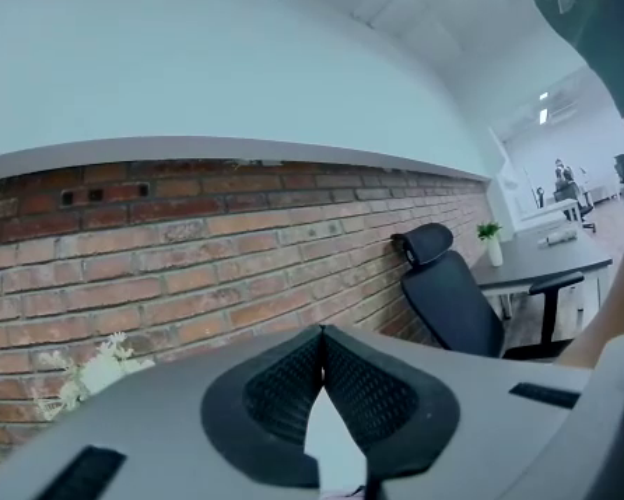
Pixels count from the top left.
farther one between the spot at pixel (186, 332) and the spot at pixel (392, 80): spot at pixel (392, 80)
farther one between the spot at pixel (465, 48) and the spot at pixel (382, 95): spot at pixel (465, 48)
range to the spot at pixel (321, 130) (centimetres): 58.9
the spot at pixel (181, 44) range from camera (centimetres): 38.2
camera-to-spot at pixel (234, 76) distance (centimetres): 46.1
